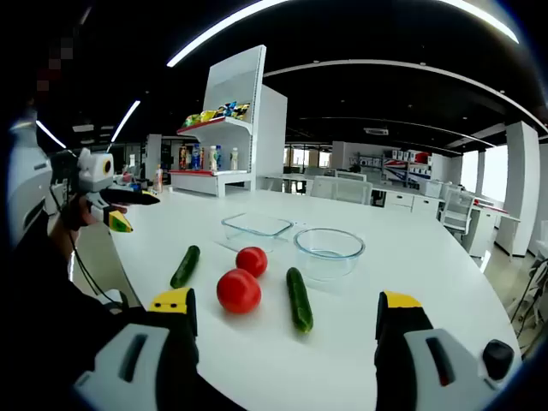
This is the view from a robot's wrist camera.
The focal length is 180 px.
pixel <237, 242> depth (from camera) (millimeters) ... 524
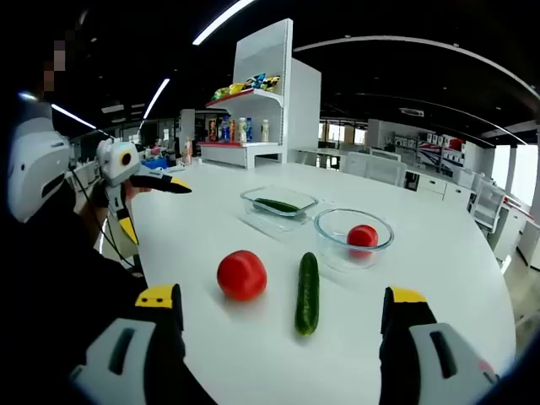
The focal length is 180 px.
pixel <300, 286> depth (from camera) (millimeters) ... 245
